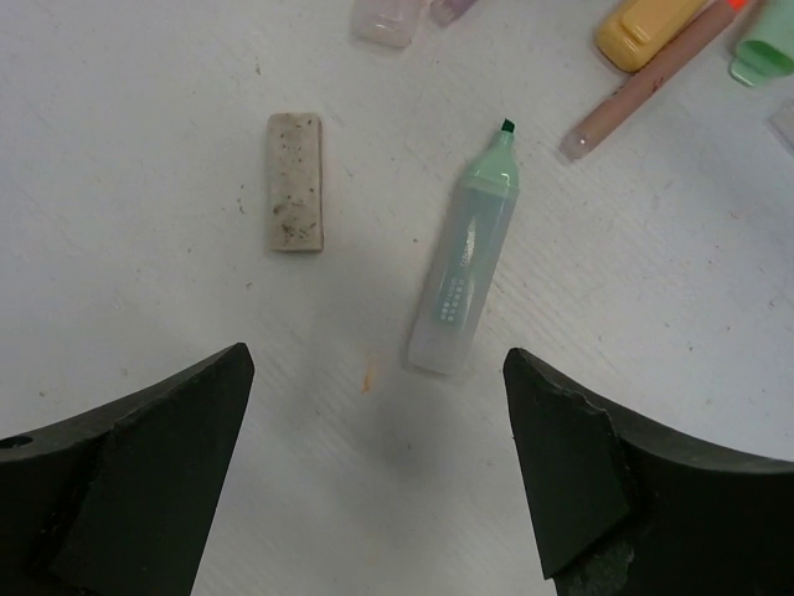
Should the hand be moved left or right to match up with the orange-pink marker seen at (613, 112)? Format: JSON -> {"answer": "right"}
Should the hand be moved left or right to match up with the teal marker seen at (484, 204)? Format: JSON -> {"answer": "right"}
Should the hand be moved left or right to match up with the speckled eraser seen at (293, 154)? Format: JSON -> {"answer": "left"}
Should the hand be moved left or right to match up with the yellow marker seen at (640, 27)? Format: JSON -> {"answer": "right"}
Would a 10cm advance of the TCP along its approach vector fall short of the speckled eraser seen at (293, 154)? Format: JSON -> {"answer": false}
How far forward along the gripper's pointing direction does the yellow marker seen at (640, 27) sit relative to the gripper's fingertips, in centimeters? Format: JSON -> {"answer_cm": 11.5}
